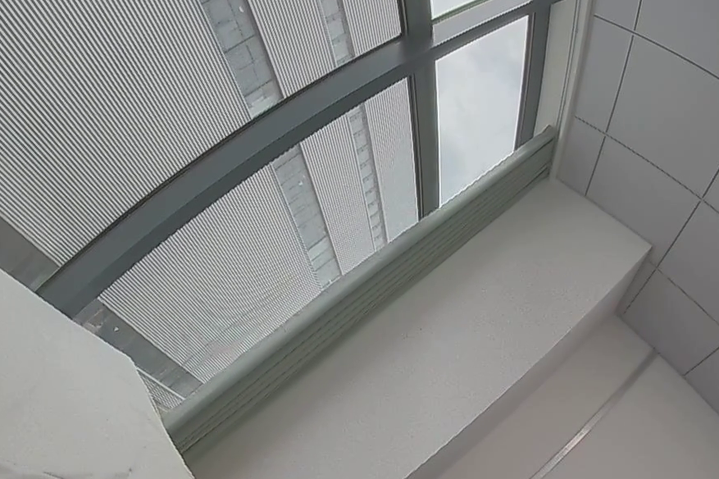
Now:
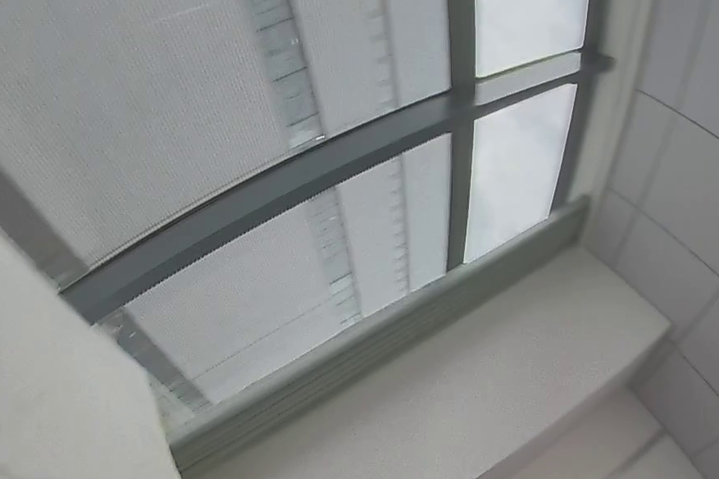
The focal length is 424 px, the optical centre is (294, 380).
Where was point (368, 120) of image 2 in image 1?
[322, 76]
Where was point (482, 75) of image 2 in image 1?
[435, 17]
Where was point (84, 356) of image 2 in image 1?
[68, 349]
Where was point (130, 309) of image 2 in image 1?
[106, 300]
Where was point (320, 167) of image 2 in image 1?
[278, 129]
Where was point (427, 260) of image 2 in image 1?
[400, 212]
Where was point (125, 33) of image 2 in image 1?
[63, 20]
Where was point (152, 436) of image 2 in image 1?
[148, 420]
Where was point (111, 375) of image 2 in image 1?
[99, 365]
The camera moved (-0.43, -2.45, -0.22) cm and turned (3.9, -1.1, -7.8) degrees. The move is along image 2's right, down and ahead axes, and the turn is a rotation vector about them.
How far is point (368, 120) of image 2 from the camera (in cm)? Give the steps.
Match in image 1: (322, 76)
Lens distortion: too large to triangulate
Depth by eye ≈ 137.4 cm
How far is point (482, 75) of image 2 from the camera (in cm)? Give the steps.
Match in image 1: (435, 17)
Lens distortion: too large to triangulate
Depth by eye ≈ 139.2 cm
